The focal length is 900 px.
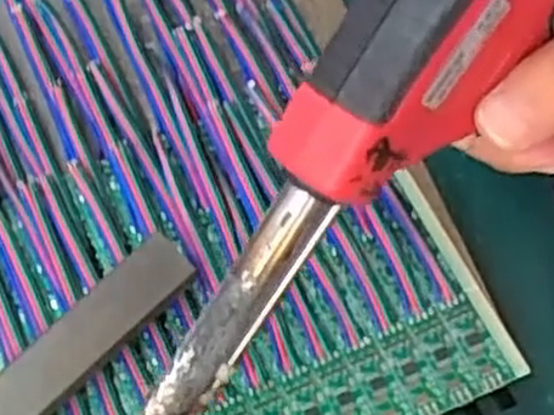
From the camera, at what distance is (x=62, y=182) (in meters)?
0.314

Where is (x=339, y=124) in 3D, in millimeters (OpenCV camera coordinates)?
(16, -21, 238)

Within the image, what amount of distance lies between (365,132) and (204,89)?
10.8cm

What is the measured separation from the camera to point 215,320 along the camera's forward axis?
25.8 cm

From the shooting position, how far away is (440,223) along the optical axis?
0.329 metres

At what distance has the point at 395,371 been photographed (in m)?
0.311

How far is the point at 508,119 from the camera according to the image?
26.1 centimetres

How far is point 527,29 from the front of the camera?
260 mm

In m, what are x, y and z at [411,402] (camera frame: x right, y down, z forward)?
(0.043, 0.064, 0.307)

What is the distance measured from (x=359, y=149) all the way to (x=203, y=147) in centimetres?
10.4

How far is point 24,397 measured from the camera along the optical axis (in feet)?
0.906

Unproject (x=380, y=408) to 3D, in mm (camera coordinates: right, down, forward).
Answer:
(33, 66, 305)

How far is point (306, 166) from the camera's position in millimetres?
241

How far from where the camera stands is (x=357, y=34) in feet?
0.776

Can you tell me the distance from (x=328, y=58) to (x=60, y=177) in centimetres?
11.9
